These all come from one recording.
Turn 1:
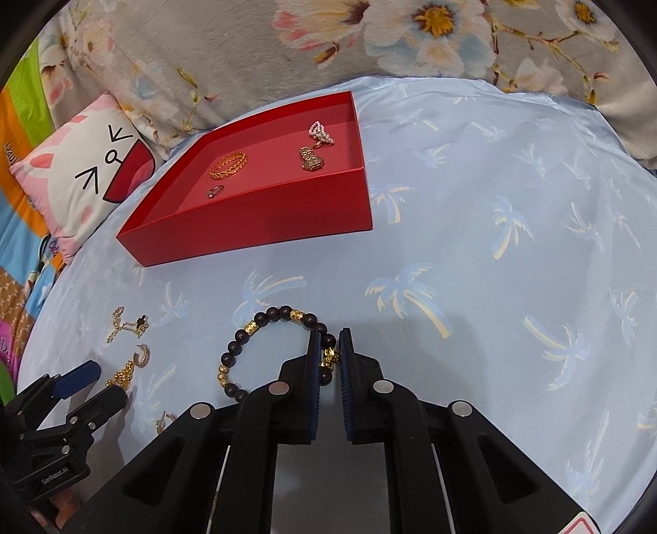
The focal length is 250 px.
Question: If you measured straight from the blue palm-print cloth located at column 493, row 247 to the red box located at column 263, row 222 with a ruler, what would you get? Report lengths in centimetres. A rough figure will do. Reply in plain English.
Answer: In the real scene, the blue palm-print cloth located at column 493, row 247 and the red box located at column 263, row 222 are separated by 16 cm, point to point.

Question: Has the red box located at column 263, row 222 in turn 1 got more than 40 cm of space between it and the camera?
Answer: Nope

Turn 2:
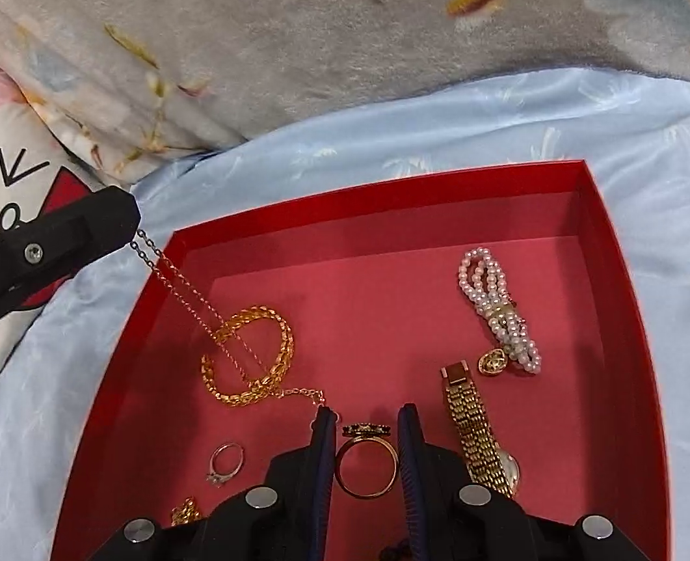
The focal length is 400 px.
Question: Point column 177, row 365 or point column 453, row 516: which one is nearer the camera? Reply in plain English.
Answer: Checking point column 177, row 365 against point column 453, row 516, the one with less depth is point column 453, row 516.

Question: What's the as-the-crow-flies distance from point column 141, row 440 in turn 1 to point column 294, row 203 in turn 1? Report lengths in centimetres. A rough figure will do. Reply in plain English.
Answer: The 3D distance between point column 141, row 440 in turn 1 and point column 294, row 203 in turn 1 comes to 19 cm.

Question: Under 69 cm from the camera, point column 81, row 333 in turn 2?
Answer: Yep

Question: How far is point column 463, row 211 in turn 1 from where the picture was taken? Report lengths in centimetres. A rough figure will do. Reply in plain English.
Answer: The range from the camera to point column 463, row 211 in turn 1 is 17 cm.

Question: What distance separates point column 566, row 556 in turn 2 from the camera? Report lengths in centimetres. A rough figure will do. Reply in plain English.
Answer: Relative to the camera, point column 566, row 556 in turn 2 sits at a depth of 6 cm.

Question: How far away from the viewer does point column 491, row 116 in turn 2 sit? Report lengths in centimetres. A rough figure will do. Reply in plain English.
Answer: From the lens, point column 491, row 116 in turn 2 is about 24 cm away.

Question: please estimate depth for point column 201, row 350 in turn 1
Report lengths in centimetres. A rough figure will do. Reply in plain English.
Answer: Relative to the camera, point column 201, row 350 in turn 1 sits at a depth of 14 cm.

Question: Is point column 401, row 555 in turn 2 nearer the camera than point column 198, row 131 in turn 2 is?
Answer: Yep

